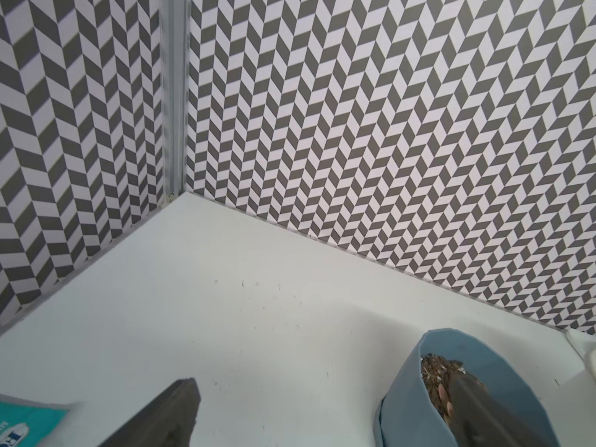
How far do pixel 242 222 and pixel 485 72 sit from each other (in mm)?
495

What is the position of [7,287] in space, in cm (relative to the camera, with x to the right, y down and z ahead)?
(-36.0, 7.4, 31.2)

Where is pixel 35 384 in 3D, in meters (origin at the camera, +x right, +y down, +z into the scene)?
(-0.267, 0.153, 0.254)

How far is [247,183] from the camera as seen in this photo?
1.860ft

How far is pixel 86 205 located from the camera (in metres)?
0.39

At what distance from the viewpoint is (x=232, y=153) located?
539 mm

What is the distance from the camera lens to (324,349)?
14.96 inches

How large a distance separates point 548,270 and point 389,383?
467 millimetres

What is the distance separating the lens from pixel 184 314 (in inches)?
13.90

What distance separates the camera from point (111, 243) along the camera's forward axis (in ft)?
1.44

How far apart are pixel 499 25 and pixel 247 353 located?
1.854 ft

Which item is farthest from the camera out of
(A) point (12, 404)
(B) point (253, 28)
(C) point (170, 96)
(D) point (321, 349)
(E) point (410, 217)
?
(E) point (410, 217)

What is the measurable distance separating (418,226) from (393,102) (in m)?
0.25

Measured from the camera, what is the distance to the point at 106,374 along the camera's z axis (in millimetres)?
276

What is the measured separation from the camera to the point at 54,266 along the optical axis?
1.200 ft

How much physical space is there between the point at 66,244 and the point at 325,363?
1.359 feet

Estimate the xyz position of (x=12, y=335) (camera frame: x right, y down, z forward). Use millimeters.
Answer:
(-319, 117, 279)

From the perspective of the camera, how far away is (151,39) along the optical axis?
42.6cm

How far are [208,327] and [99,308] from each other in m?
0.14

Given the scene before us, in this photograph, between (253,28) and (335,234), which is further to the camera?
(335,234)

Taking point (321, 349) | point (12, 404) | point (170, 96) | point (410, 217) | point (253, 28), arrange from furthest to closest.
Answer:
point (410, 217) → point (170, 96) → point (253, 28) → point (321, 349) → point (12, 404)

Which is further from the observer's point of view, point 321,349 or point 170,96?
point 170,96

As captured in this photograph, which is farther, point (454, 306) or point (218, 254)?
point (454, 306)
